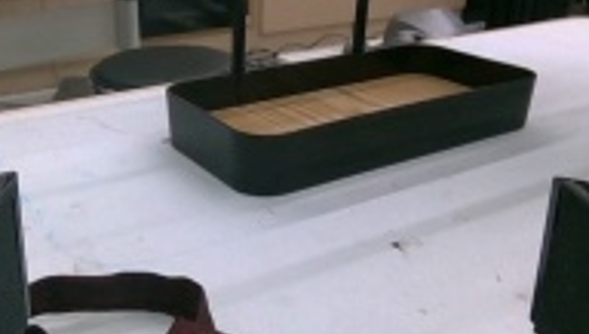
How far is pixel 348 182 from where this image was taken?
32.4 cm

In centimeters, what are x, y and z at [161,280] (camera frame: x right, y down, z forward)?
(-4.4, 3.8, 21.6)

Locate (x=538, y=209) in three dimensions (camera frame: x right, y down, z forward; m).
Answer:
(0.105, 0.019, 0.304)

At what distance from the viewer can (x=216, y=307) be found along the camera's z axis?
22.6 cm

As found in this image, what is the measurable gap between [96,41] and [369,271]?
1933 mm

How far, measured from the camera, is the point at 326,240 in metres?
0.272

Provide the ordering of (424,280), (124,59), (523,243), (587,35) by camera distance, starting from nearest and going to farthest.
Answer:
(424,280) < (523,243) < (587,35) < (124,59)

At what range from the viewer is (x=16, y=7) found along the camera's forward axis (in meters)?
2.301

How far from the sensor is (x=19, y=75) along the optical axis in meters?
2.429

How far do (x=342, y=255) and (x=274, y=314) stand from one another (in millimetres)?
47

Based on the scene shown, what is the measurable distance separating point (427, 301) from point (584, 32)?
1.621 ft

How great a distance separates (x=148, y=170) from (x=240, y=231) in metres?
0.078

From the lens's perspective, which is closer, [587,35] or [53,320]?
[53,320]

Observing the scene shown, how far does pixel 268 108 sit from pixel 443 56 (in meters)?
0.132

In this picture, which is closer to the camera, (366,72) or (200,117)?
(200,117)

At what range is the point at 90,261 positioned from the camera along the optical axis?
0.249 m

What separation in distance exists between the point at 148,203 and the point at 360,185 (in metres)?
0.100

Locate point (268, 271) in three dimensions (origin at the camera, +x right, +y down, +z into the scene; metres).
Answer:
(-0.010, 0.039, 0.249)

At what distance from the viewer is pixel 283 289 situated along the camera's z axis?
238 millimetres

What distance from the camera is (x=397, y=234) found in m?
0.279

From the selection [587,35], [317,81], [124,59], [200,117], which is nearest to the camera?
[200,117]

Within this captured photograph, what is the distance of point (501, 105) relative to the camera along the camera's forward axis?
0.380 metres
